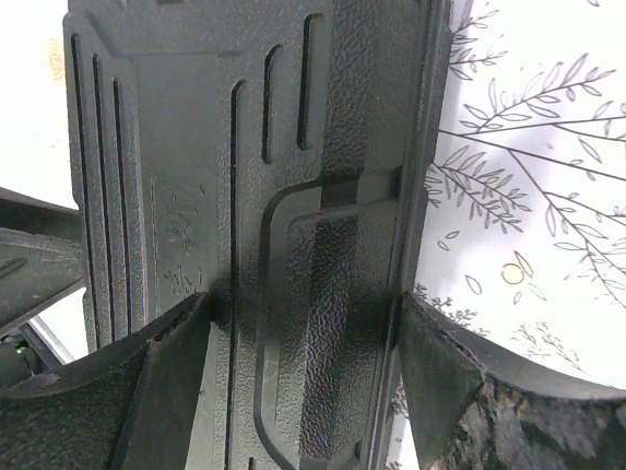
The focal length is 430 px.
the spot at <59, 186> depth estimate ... 31.8 centimeters.
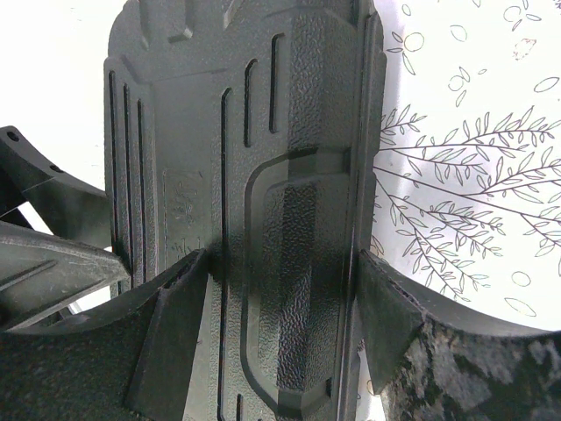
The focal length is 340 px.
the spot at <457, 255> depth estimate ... 14.4 centimeters.
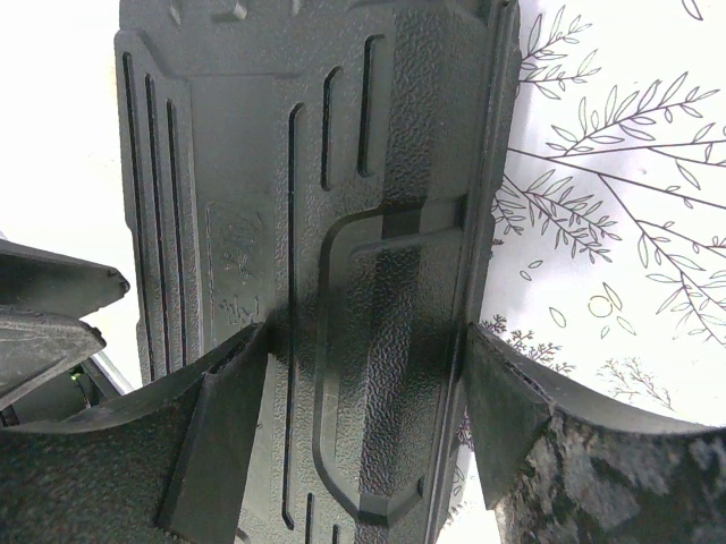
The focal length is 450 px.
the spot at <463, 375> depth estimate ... 14.2 centimeters.
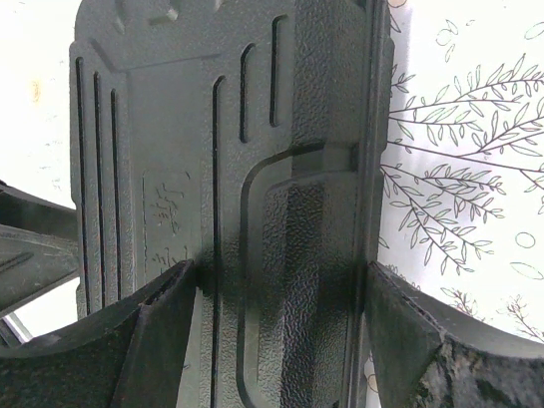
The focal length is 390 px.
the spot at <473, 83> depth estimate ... 14.3 centimeters.
